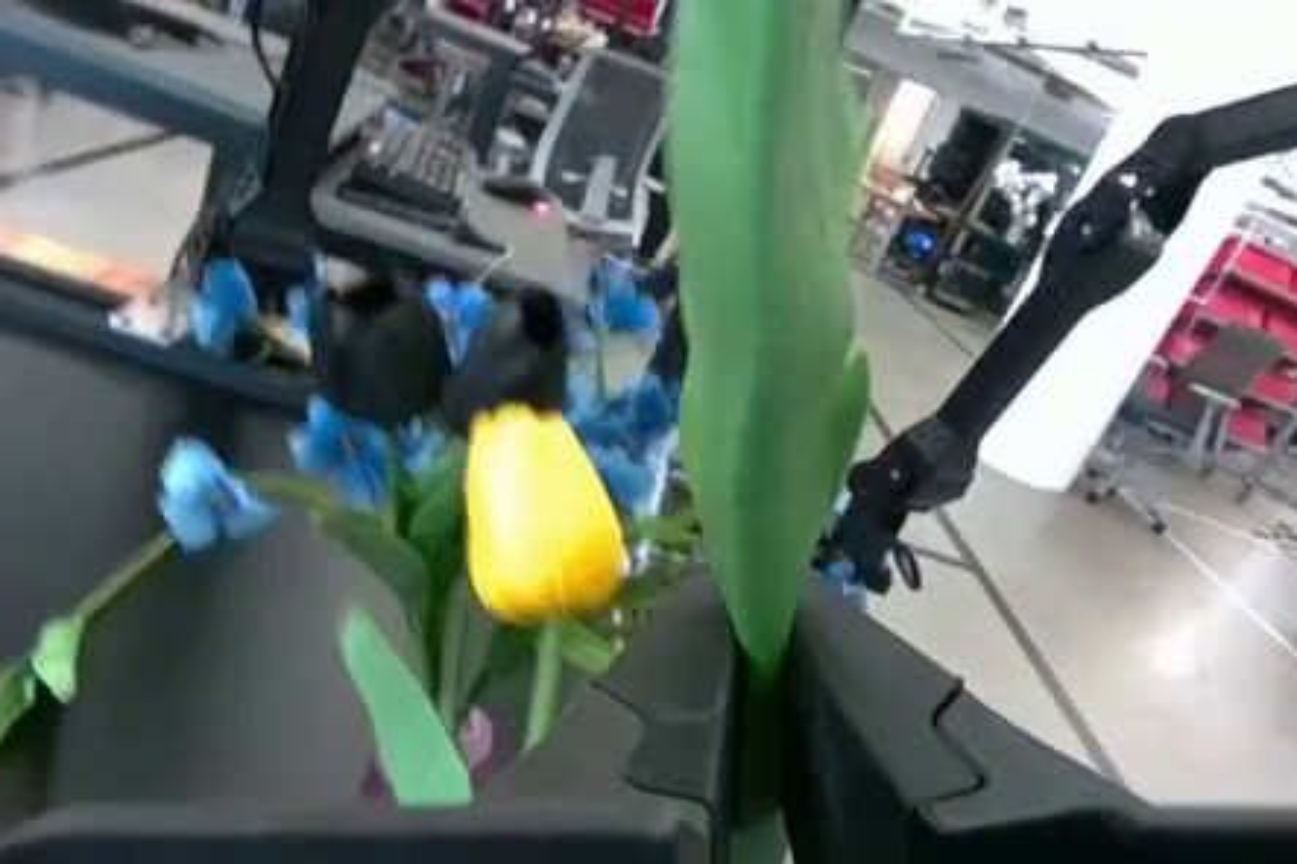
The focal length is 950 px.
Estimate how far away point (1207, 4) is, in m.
4.297
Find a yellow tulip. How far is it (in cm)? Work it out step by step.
Location: (548, 560)
Edges: (466, 523), (607, 498)
Apparent size = √((607 − 466)² + (523 − 498)²) = 143 px
Physical size ≈ 3.1 cm
Depth = focal length × physical size ÷ apparent size = 950 × 3.1 ÷ 143 = 20.6 cm
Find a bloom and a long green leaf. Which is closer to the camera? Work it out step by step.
Bloom: at (218, 508), depth ≈ 26.9 cm
Long green leaf: at (762, 142), depth ≈ 7.2 cm
Compare the depths: 7.2 < 26.9
Closer to the camera: long green leaf
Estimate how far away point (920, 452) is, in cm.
88.4
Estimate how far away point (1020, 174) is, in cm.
505.0
